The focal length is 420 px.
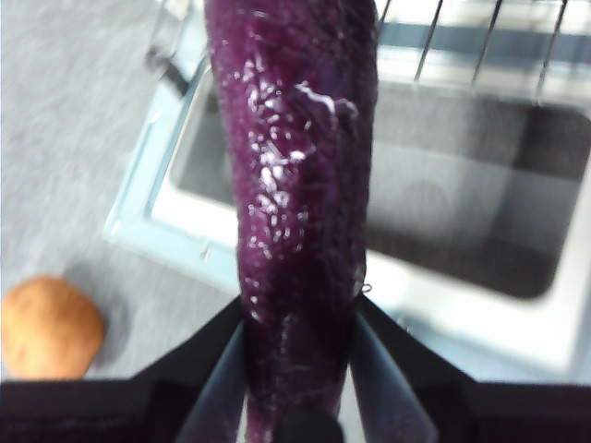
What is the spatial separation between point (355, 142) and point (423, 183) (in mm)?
163

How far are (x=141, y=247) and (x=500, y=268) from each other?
211 mm

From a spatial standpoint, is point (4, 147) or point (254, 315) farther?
point (4, 147)

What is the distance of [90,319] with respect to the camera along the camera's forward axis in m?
0.301

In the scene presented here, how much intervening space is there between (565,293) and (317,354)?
0.417 feet

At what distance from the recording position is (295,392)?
0.341 feet

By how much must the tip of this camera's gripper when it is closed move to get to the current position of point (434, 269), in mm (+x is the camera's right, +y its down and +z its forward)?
(73, 2, 97)

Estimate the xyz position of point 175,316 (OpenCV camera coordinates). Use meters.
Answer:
(-0.091, 0.068, 0.298)

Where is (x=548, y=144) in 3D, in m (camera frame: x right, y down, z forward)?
(0.128, -0.040, 0.217)

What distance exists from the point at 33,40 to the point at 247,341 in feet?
1.500

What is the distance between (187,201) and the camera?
26.4cm

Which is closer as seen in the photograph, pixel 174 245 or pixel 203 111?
pixel 174 245

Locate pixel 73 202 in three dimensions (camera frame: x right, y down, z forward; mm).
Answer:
(-196, -15, 358)

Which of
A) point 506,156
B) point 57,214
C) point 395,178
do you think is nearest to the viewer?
point 506,156

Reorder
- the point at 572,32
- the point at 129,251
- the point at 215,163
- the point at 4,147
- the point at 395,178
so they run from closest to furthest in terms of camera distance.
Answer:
1. the point at 572,32
2. the point at 395,178
3. the point at 215,163
4. the point at 129,251
5. the point at 4,147

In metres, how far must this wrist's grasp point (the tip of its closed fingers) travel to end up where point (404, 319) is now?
0.080

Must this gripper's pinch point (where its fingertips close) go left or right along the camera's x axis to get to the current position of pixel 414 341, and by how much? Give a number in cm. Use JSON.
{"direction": "right", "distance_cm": 2.6}

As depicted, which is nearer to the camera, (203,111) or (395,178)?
(395,178)

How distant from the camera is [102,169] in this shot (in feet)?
1.149

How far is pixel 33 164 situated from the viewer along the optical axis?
388 mm

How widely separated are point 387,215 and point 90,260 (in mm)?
243

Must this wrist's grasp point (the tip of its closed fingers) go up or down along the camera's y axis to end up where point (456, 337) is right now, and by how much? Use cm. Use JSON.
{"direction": "down", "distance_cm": 2.6}

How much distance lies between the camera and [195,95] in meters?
0.286

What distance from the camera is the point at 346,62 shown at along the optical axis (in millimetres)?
84

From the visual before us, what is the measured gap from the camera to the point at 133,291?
1.037ft

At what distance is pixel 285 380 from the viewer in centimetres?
10.3

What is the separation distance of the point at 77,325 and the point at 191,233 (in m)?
0.114
